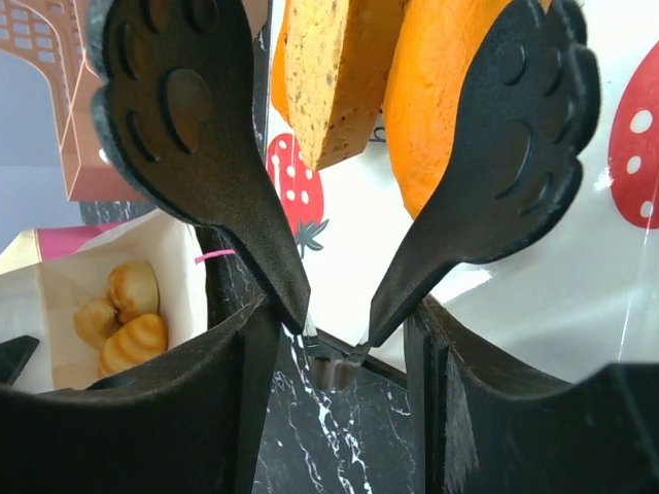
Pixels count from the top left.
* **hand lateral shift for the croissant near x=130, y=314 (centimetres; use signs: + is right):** -24
